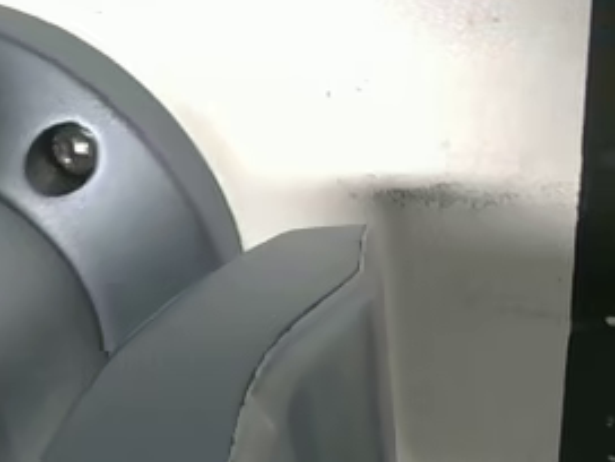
1. Let me know the depth of the point at x=166, y=189. (Unit: m) Number only.
0.163
2. Compute the norm of the vector from the point at x=387, y=41 to the point at x=532, y=320. (Unit: m) Number only.
0.059
3. Let me know the depth of the point at x=39, y=96. (Unit: m) Number only.
0.157
4. From where this photo was taken, how far away is the point at x=387, y=41? (Unit: m) Number only.
0.149
5. depth of the point at x=401, y=123
(Unit: m) Number only.
0.155
6. How much distance separates the camera from the point at x=374, y=202? (Unit: m) Number only.
0.164
